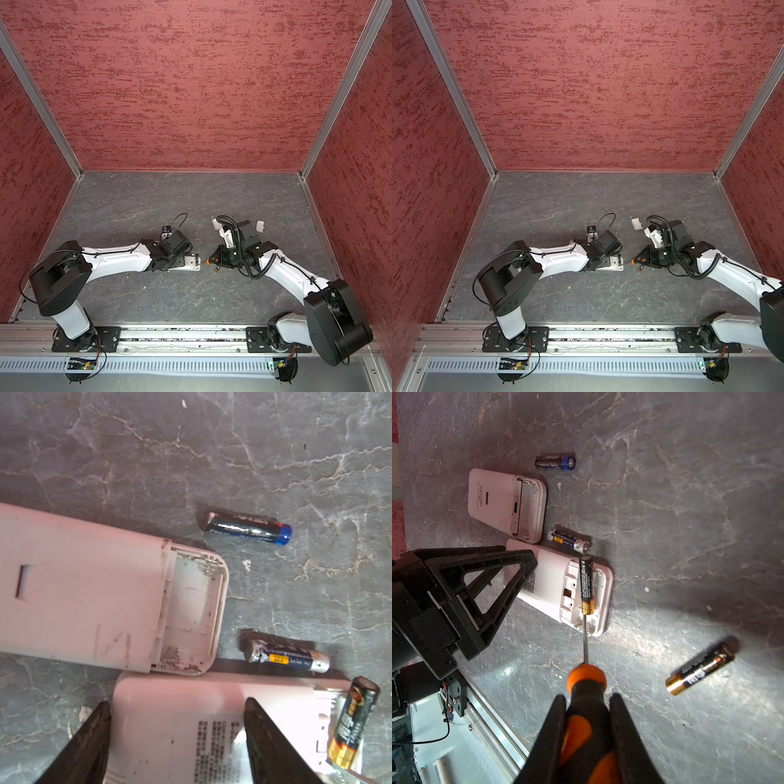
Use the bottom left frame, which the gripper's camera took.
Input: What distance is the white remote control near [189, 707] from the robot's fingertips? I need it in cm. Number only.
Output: 0.7
